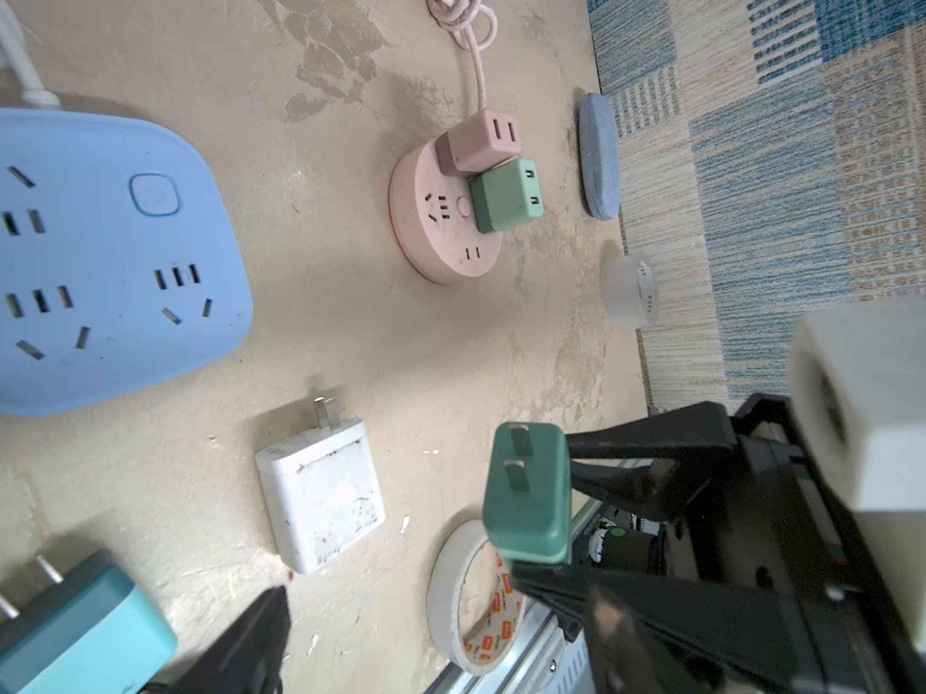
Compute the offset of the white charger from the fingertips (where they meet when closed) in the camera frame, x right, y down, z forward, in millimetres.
(-57, 20, 103)

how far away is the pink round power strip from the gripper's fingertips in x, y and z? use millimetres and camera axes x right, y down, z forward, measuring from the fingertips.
(7, -113, 186)

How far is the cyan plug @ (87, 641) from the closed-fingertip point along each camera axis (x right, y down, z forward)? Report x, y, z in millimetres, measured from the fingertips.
(-121, 48, 43)

